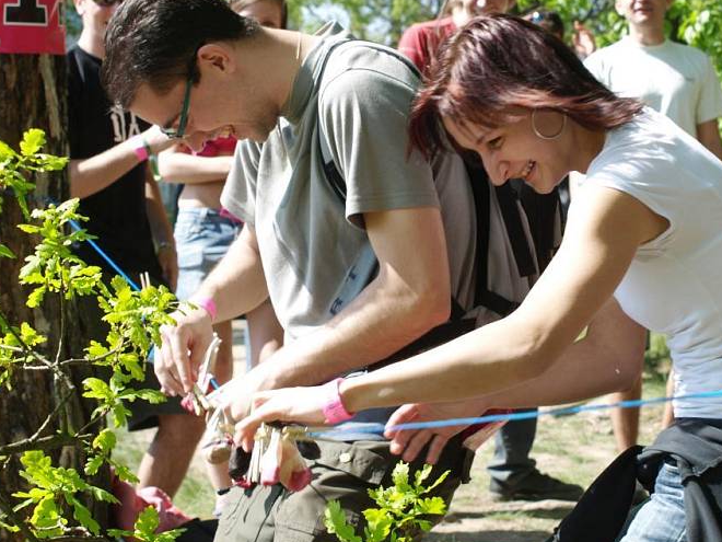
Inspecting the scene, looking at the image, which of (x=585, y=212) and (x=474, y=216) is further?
(x=474, y=216)

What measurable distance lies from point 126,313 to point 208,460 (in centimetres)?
47

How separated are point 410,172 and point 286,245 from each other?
38 centimetres

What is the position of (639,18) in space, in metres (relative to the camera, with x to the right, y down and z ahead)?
(1.28, -1.16, 5.48)

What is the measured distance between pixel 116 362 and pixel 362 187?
57cm

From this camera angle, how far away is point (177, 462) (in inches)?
170

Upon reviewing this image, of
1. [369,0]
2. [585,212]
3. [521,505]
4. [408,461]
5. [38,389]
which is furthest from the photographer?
[369,0]

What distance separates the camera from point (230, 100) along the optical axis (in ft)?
8.20

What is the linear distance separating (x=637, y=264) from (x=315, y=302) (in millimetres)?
719

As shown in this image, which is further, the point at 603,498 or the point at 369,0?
the point at 369,0

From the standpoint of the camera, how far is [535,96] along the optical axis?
2093mm

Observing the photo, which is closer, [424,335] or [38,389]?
[424,335]

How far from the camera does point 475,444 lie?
2.57 metres

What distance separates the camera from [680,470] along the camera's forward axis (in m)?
2.08

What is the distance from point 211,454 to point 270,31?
35.7 inches

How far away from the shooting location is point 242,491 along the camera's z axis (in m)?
2.70

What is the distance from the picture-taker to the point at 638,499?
4.63 metres

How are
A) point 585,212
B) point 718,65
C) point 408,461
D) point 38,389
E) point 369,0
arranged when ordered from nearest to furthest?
point 585,212 < point 408,461 < point 38,389 < point 718,65 < point 369,0

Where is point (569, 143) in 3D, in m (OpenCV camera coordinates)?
(0.38, -0.23, 2.16)

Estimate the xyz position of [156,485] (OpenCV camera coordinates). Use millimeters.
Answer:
(-729, 766, 4294)

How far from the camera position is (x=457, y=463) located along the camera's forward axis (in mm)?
2603

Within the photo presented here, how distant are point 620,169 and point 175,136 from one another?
102cm

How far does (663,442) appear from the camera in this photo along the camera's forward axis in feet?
7.07
